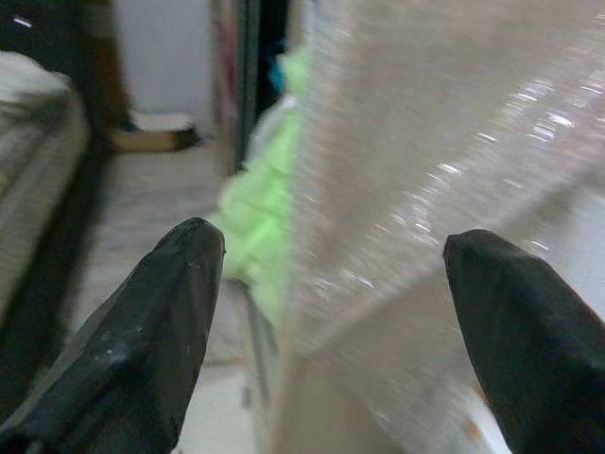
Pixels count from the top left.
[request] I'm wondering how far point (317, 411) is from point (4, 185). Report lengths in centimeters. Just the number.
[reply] 80.1
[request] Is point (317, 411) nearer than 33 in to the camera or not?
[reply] yes
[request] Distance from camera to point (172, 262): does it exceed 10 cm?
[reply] no
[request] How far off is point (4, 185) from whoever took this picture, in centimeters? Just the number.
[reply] 80.9
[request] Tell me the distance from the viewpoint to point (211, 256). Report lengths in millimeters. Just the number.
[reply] 90
